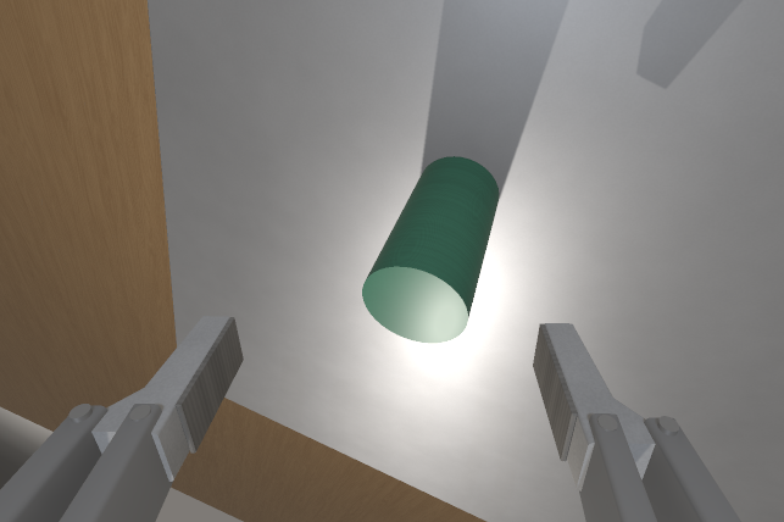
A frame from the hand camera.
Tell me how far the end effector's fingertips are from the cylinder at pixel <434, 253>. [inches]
1.4 inches
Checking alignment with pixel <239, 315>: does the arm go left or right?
left
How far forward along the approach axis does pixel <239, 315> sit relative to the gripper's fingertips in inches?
5.5 inches
